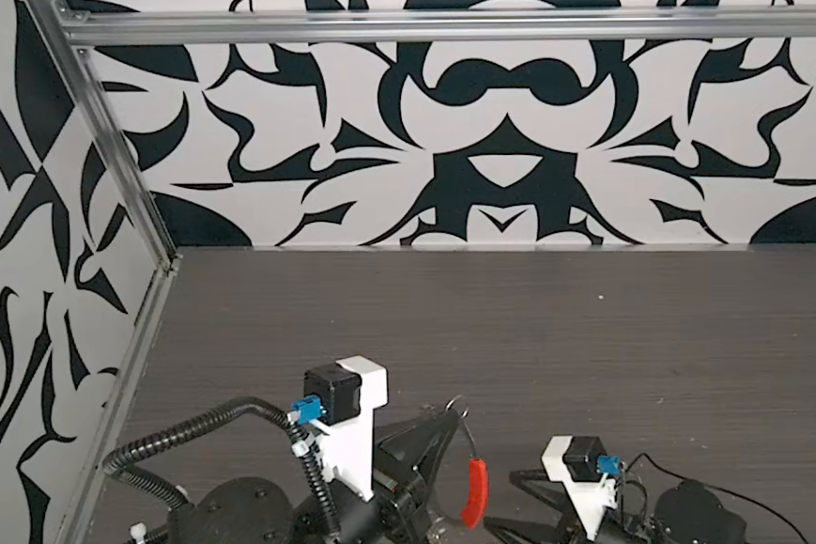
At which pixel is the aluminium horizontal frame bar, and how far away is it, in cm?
(581, 23), 93.2 cm
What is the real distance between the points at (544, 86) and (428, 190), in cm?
25.4
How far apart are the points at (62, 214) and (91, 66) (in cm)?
21.3
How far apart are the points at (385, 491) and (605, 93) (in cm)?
77.8
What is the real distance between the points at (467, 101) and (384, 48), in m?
0.142
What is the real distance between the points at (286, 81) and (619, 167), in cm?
53.6
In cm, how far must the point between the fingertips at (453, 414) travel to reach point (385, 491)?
10.7
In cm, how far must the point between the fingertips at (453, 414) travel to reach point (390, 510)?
10.8
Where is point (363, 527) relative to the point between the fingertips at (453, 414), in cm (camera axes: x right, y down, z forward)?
-5.9, 6.7, -7.7
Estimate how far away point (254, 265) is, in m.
1.268
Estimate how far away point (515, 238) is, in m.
1.251
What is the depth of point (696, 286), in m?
1.235
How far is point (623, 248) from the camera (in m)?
1.274
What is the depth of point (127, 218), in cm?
117.3
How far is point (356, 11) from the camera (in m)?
0.958
